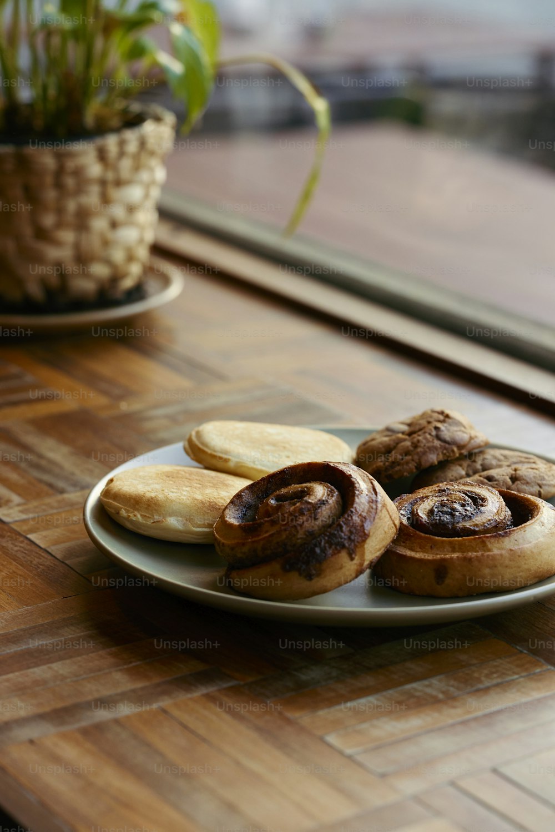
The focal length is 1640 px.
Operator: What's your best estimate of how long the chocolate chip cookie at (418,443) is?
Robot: 7.5 centimetres.
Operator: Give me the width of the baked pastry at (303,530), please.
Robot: 9.5 centimetres.
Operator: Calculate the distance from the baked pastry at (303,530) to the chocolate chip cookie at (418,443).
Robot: 13.2 centimetres.
